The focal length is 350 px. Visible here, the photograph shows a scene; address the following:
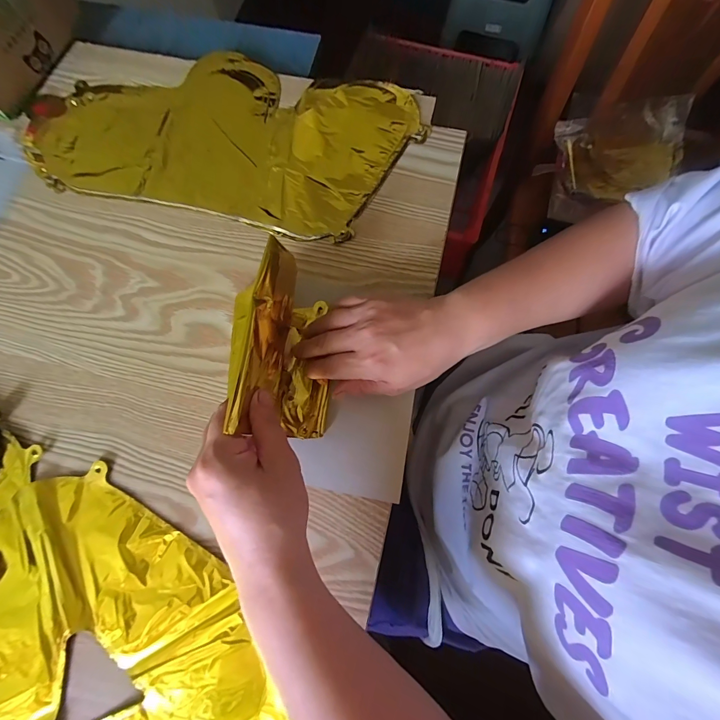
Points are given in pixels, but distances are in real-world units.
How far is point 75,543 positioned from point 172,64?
541 mm

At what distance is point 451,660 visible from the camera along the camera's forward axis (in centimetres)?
44.3

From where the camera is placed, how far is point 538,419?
0.840ft

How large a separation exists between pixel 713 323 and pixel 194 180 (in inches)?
18.00

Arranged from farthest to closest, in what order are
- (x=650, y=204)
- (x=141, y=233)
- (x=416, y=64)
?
(x=416, y=64), (x=141, y=233), (x=650, y=204)

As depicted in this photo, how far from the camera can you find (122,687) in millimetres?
273

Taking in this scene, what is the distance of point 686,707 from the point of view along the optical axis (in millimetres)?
137

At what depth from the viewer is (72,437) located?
1.074 feet

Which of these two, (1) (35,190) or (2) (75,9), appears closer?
(1) (35,190)

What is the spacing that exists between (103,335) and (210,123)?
26.9 centimetres

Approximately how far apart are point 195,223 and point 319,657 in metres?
0.39

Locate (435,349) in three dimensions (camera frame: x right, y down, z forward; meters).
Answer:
(0.060, -0.008, 0.276)

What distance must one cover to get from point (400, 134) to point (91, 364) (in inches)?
15.97

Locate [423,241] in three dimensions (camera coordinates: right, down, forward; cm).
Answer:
(6.6, -12.4, 36.5)

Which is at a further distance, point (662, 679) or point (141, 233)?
point (141, 233)

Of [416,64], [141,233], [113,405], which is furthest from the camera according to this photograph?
[416,64]

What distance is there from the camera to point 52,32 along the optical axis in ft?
1.41

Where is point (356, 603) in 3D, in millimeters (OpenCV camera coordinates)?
(-2, 198, 285)

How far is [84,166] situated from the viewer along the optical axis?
40.0 centimetres

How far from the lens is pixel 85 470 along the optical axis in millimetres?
318

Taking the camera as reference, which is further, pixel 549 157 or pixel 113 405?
pixel 549 157

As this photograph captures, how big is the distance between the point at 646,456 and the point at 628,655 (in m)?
0.09

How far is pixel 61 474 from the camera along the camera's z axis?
31.7cm
